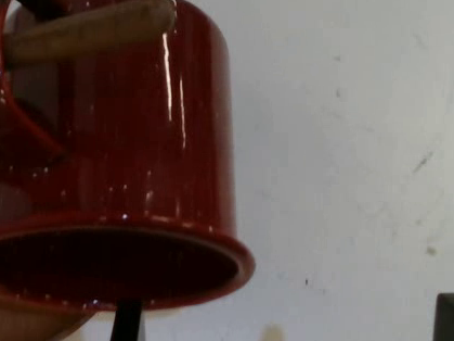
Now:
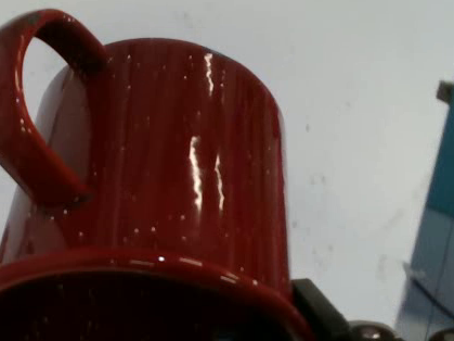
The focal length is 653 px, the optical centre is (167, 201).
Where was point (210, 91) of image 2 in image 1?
moved
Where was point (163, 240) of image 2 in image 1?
moved
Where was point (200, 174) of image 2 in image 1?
moved
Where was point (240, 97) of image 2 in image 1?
moved
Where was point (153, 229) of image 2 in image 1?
moved
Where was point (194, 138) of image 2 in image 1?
moved
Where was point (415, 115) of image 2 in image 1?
out of view
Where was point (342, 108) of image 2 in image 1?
out of view
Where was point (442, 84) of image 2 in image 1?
out of view
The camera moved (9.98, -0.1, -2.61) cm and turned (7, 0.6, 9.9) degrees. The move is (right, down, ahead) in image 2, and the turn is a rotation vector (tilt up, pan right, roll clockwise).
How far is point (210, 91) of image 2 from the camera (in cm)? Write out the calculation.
In image 1: it moved, so can't triangulate
Estimated depth ≈ 16.4 cm
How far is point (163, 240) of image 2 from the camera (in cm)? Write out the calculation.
In image 1: it moved, so can't triangulate
Estimated depth ≈ 13.0 cm
